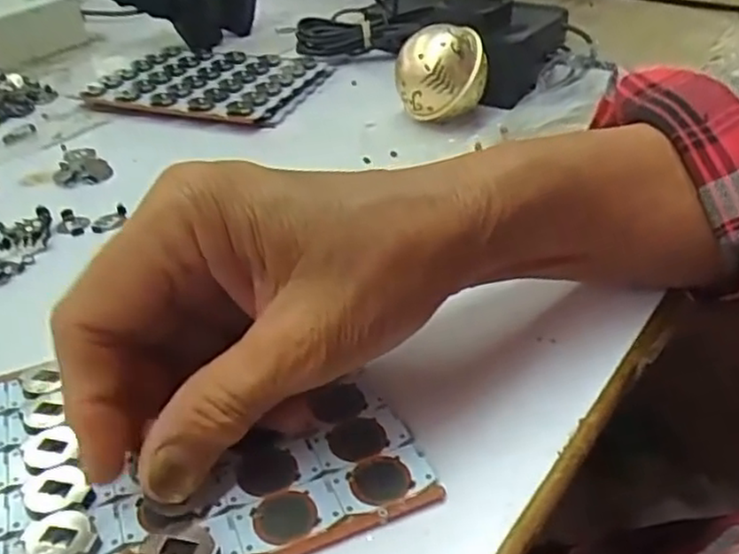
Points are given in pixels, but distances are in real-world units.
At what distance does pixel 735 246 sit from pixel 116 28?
57.8 centimetres

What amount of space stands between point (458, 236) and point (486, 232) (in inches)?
0.48

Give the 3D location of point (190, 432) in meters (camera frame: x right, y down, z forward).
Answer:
(-0.050, 0.043, 0.195)

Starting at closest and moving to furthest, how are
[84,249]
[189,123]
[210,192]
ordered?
[210,192]
[84,249]
[189,123]

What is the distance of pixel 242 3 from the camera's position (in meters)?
0.583

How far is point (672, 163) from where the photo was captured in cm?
24.8

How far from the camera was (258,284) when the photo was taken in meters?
0.198

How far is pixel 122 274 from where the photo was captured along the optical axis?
0.617 feet

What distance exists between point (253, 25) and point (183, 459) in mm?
516

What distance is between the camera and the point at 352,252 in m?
0.192

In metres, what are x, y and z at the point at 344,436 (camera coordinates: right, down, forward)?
(-0.008, 0.052, 0.229)

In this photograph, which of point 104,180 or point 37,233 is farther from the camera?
point 104,180

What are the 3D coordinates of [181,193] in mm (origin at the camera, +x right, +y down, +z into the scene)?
(-50, -22, 188)

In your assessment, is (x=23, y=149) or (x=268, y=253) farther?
(x=23, y=149)

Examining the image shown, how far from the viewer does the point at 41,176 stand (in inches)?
15.75

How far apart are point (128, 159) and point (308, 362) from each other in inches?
11.06

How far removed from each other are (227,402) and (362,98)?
1.088 feet

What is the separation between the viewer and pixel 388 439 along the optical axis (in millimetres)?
226

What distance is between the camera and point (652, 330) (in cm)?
27.2

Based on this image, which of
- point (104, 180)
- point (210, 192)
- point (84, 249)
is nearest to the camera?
point (210, 192)

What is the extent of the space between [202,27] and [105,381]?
0.462 m

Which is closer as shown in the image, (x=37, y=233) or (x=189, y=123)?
(x=37, y=233)

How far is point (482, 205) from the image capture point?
0.694 feet
